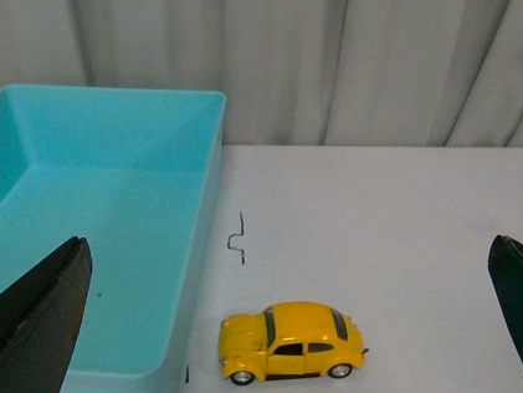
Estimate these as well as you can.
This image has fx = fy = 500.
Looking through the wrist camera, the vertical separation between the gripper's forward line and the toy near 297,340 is two hundred nineteen millimetres down.
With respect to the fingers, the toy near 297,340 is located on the right.
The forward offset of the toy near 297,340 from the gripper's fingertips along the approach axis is one hundred forty-five millimetres.
